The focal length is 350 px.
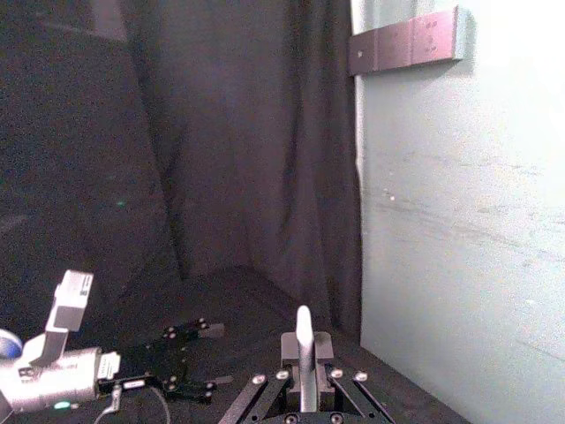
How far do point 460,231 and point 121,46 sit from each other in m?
0.787

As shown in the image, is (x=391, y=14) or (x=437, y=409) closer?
(x=437, y=409)

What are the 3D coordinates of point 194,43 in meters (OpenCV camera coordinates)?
(-0.189, -0.365, 0.746)

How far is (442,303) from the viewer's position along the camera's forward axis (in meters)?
0.796

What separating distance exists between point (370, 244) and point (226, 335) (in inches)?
18.70

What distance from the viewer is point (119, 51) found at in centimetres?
68.7

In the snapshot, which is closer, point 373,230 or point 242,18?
point 242,18

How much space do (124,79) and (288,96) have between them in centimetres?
36.3

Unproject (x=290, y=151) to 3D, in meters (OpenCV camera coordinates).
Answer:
(0.023, -0.155, 0.882)

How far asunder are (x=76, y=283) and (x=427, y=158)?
0.694 metres

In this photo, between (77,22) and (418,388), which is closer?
(418,388)

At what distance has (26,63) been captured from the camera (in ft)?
2.072

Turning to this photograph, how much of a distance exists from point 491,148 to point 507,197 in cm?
9.4

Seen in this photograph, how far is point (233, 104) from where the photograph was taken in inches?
31.97

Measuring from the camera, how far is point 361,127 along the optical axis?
885mm

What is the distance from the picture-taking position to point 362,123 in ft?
2.899

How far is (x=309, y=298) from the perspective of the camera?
1.009m

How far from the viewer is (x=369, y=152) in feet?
2.917

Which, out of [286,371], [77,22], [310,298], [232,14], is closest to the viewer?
[286,371]

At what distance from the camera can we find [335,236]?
3.113ft

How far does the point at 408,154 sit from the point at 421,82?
155 mm

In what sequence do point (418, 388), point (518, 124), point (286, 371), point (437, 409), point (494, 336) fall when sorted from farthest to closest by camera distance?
1. point (494, 336)
2. point (518, 124)
3. point (418, 388)
4. point (437, 409)
5. point (286, 371)

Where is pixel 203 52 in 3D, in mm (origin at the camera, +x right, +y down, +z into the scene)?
(-172, -350, 757)
